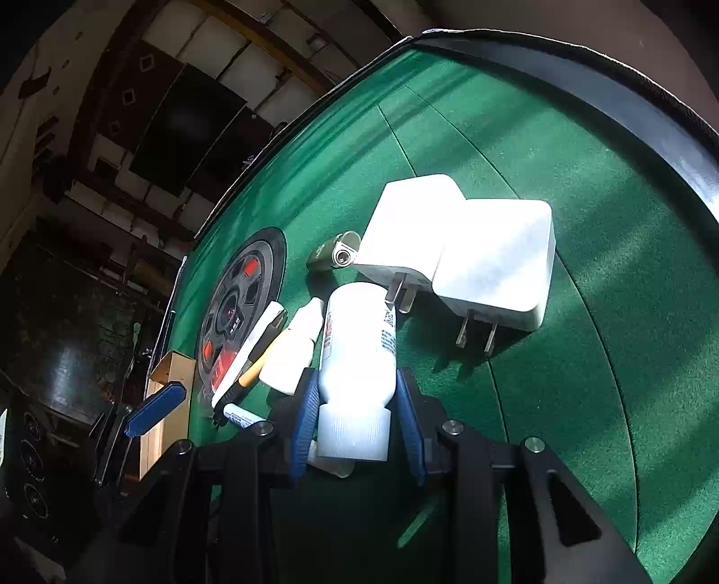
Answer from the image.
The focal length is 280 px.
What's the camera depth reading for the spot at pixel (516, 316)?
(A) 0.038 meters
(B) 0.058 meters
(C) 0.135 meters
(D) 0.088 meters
D
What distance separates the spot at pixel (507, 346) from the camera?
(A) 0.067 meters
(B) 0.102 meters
B
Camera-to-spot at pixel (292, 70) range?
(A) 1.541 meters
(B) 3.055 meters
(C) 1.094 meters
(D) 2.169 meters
A
